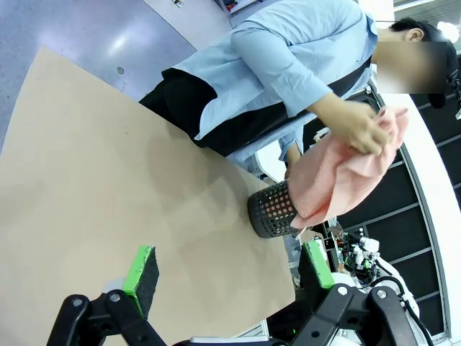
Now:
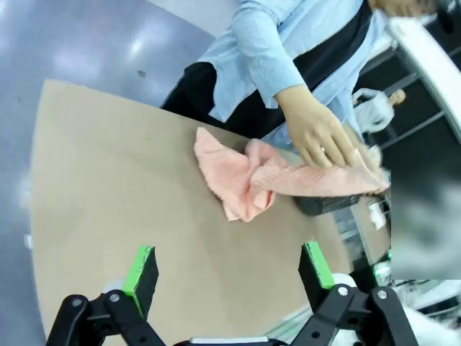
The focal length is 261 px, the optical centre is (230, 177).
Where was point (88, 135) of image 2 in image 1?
[71, 115]
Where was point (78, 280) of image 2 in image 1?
[38, 268]
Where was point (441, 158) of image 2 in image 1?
[395, 203]
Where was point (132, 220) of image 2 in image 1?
[101, 213]
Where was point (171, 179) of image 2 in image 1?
[143, 179]
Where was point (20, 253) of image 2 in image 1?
out of view
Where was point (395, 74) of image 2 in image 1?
hidden
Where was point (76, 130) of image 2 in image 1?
[60, 108]
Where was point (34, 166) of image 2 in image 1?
[10, 134]
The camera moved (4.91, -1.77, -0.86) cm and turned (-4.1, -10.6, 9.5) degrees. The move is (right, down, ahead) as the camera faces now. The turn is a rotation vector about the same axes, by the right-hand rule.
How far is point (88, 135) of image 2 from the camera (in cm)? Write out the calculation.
In image 1: (71, 115)
Lens distortion: too large to triangulate
Depth ≈ 46.3 cm
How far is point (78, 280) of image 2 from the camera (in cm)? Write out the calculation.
In image 1: (38, 268)
Lens distortion: too large to triangulate
Depth ≈ 34.1 cm
